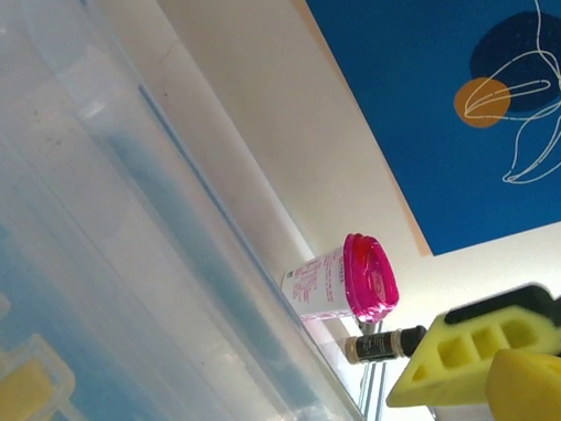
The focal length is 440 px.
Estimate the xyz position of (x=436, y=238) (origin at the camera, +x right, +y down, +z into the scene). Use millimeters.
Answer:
(222, 39, 627)

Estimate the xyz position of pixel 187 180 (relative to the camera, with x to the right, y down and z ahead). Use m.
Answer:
(-0.093, -0.030, 0.429)

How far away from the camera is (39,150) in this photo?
30.1 centimetres

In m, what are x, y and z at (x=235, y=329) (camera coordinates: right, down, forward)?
(-0.043, 0.115, 0.416)

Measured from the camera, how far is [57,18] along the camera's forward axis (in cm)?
35.5

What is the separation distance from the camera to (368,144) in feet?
1.926

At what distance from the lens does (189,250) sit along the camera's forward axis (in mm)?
398

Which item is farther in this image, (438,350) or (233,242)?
(233,242)

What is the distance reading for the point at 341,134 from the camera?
0.590m

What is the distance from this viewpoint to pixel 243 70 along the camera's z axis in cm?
58.2

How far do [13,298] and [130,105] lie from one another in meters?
0.207

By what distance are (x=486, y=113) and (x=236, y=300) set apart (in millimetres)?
369

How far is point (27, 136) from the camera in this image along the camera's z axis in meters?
0.297

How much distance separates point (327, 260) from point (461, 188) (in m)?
0.229

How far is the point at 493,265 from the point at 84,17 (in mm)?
592

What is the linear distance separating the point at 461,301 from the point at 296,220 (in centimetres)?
27.9

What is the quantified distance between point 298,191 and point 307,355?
0.242m

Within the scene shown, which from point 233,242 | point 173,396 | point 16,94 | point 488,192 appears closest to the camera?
point 16,94

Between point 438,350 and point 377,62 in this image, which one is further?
point 377,62

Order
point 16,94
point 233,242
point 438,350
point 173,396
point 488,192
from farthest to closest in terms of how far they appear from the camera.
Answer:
point 488,192 > point 233,242 > point 173,396 > point 16,94 > point 438,350

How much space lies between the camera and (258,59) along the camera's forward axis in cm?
56.9

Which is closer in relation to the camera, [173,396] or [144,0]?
[173,396]

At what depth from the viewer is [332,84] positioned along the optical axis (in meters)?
0.561
